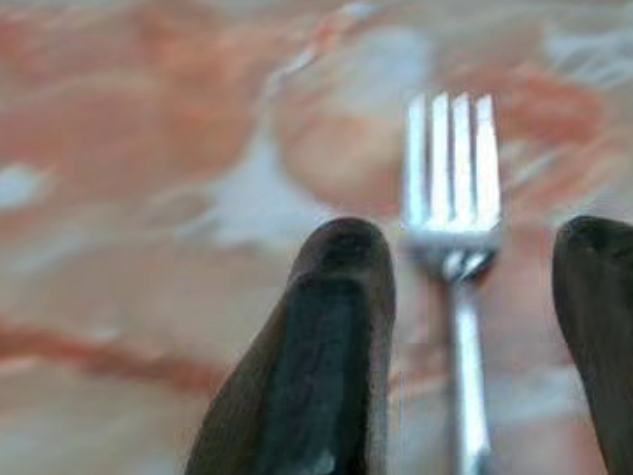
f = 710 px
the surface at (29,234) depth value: 19 centimetres
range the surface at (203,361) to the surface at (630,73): 18 centimetres
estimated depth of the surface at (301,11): 27 centimetres
